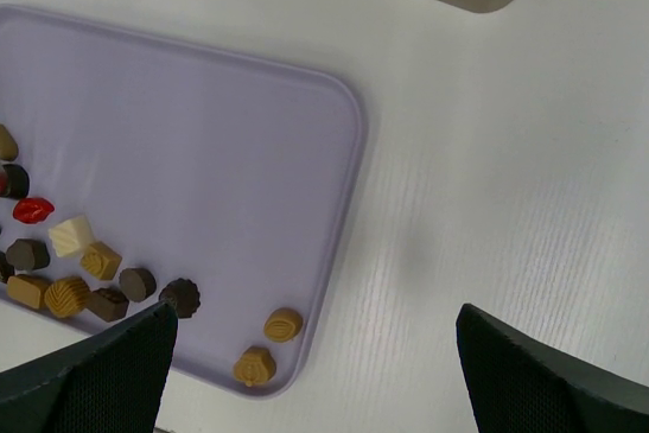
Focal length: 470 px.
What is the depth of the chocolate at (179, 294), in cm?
32.6
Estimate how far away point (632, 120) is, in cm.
25.5
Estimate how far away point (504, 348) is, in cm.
11.0
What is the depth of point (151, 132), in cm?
32.6
